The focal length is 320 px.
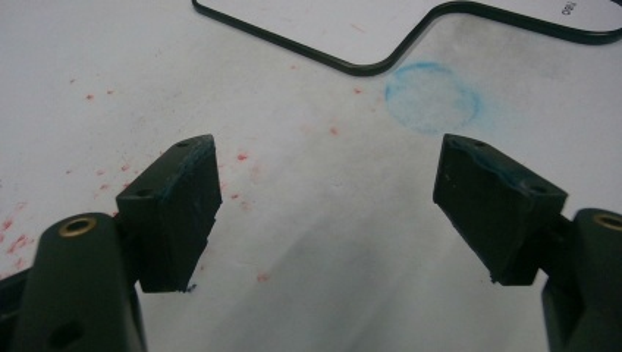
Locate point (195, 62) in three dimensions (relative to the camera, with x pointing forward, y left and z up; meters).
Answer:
(0.194, 0.071, 0.070)

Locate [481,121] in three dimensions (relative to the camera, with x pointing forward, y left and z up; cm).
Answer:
(14.9, -8.0, 2.6)

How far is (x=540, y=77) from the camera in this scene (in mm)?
160

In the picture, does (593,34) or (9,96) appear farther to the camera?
(9,96)

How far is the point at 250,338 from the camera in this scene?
111 millimetres

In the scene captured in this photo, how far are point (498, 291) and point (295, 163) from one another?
0.094m

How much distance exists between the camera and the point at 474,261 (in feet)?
0.384

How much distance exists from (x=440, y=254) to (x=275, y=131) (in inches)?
3.68

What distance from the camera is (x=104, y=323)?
0.166 ft

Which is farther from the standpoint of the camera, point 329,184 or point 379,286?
point 329,184

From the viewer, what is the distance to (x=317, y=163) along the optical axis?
0.147 meters

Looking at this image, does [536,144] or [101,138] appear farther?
[101,138]

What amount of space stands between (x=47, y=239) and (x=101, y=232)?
1.0cm

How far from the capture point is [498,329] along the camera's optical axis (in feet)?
0.345

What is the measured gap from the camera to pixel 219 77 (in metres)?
0.185

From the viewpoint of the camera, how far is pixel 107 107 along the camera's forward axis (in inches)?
7.12

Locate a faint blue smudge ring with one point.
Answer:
(432, 96)

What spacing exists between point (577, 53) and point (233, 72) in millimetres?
185
